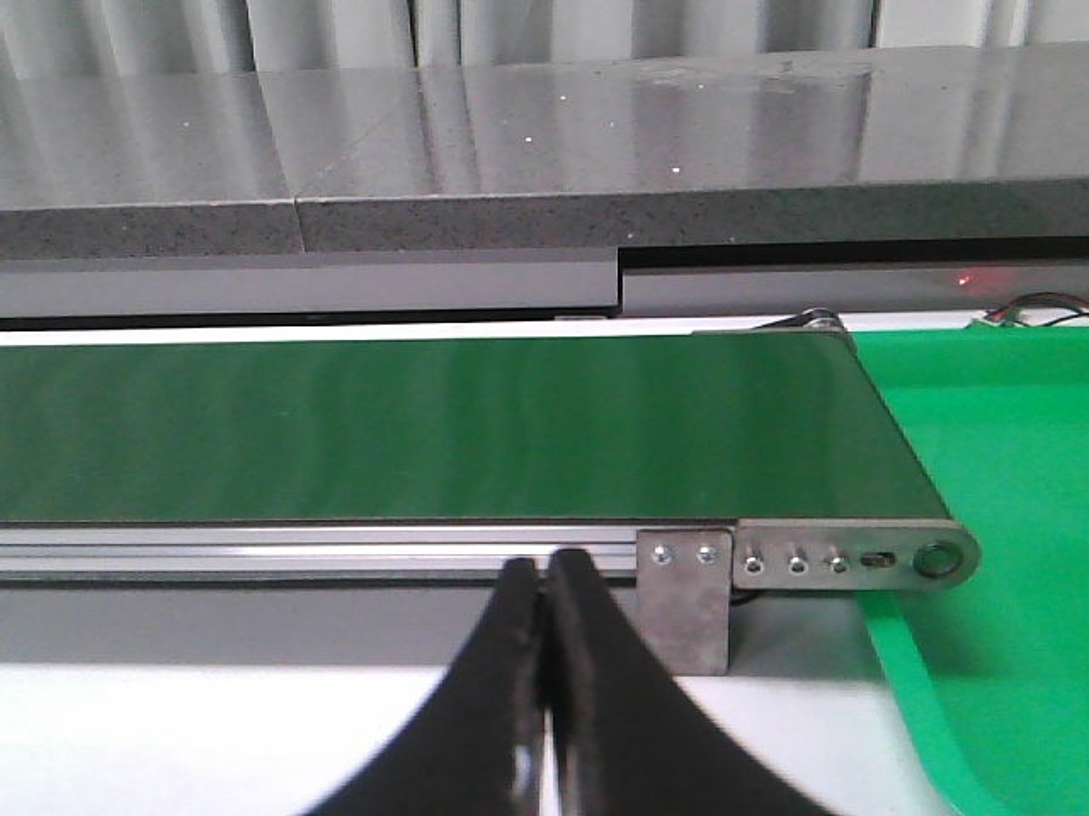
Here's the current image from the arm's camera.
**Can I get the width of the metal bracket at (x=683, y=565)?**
1.3 in

